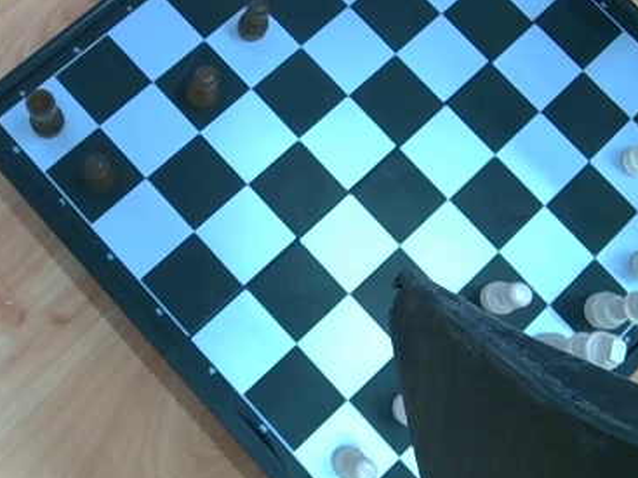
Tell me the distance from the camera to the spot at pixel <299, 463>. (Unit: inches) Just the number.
14.1
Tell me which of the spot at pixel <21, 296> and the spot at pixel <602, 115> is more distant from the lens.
spot at pixel <602, 115>
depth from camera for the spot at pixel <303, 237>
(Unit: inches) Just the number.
14.8
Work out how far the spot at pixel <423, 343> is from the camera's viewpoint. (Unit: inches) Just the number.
5.4
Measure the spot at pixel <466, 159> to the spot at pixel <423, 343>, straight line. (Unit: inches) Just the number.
10.9
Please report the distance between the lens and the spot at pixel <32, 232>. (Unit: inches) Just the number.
14.3
